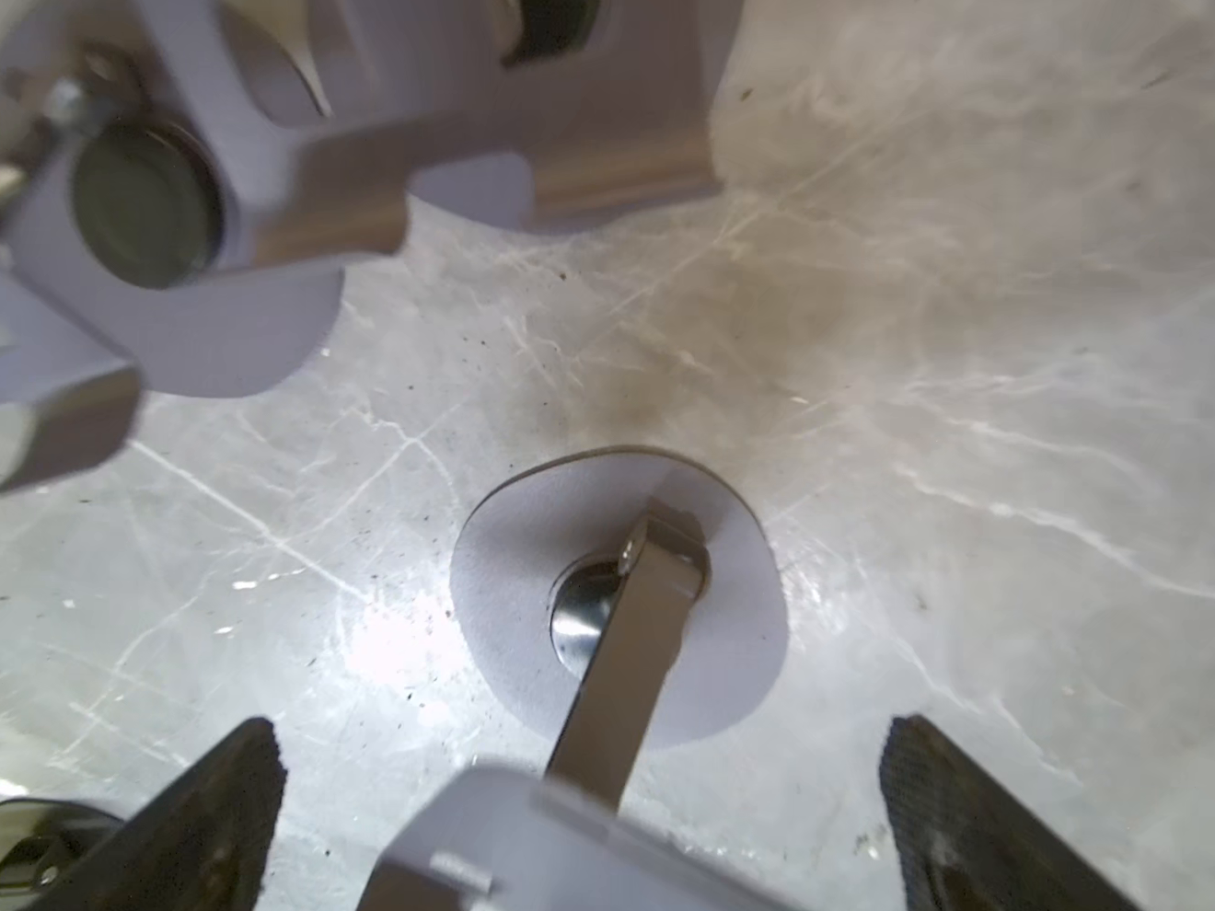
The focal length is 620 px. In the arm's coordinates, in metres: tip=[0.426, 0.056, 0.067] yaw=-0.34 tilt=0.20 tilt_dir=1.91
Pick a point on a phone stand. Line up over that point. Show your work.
Phone stand: at (625, 608)
Going straight down, the gripper lands at: (594, 616)
Offset right in the image ≈ 0.006 m
Offset up in the image ≈ 0.000 m
Image right, in the arm's axes = (cos(yaw), sin(yaw)) = (cos(-0.34), sin(-0.34)) = (0.943, -0.333)
Image up, in the arm's axes = (-sin(yaw), cos(yaw)) = (0.333, 0.943)
Move = offset right × image right + offset up × image up = 0.006 × (0.943, -0.333) + 0.000 × (0.333, 0.943) = (0.006, -0.002) m
New position = tip + move = (0.426, 0.056) + (0.006, -0.002) = (0.432, 0.054) m
Distance to move = √(0.006² + (-0.002)²) = 0.006 m
Lined up before the move (within 0.02 m)? 0.006 < 0.02, so yes
